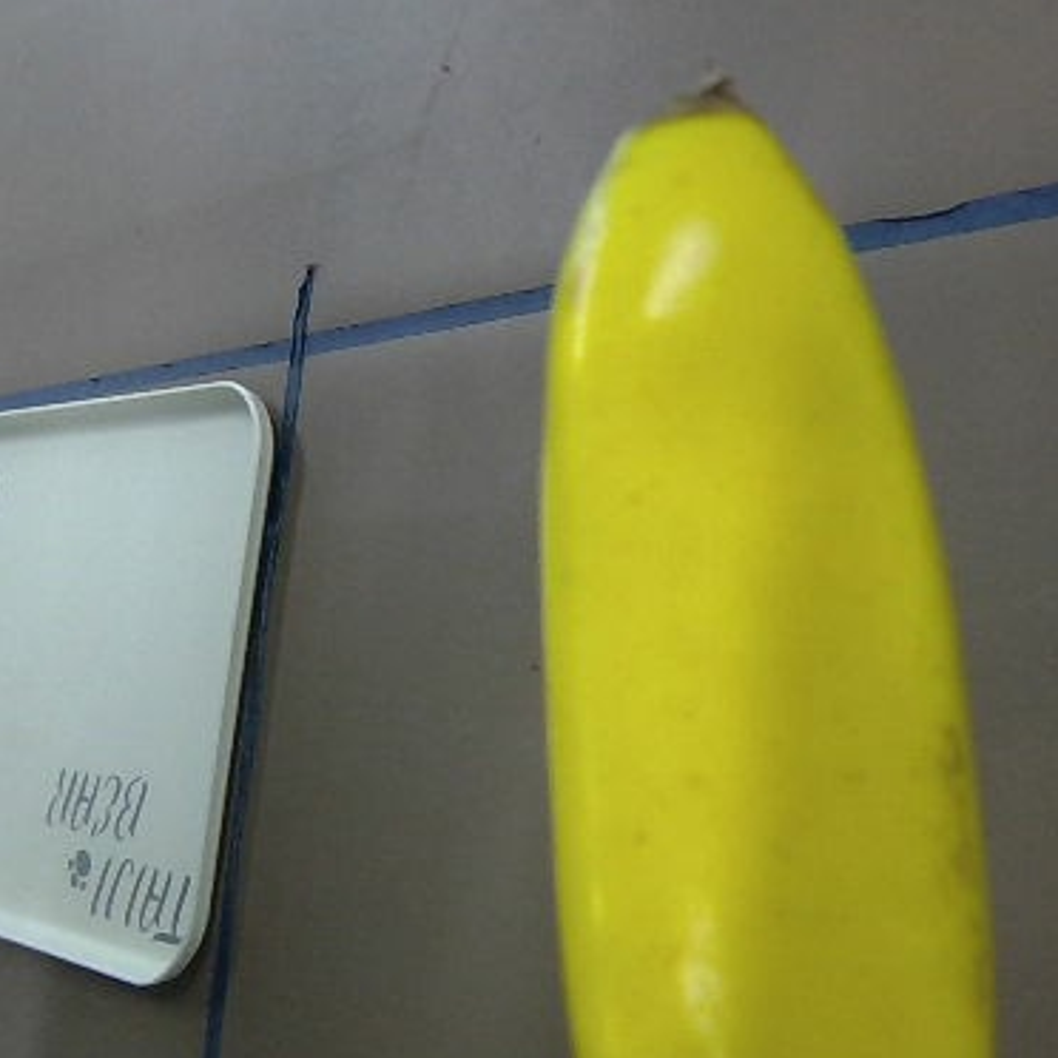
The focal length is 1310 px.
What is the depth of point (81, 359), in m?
0.693
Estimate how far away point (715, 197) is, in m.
0.127
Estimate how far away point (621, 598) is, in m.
0.120
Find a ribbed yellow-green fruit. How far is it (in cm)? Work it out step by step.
Pixel: (763, 757)
Edge pixels: (549, 723), (966, 696)
Size in the image = sqrt((966 - 549)^2 + (723 - 696)^2) = 418 px
True size ≈ 3.9 cm
Distance from the camera = focal length * true size / size in the image = 1310 * 3.9 / 418 = 12.2 cm
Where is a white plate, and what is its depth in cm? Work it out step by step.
Pixel: (29, 746)
Edge pixels: (0, 933), (82, 402)
Size in the image = sqrt((82 - 0)^2 + (933 - 402)^2) = 537 px
True size ≈ 27.0 cm
Distance from the camera = focal length * true size / size in the image = 1310 * 27.0 / 537 = 65.9 cm
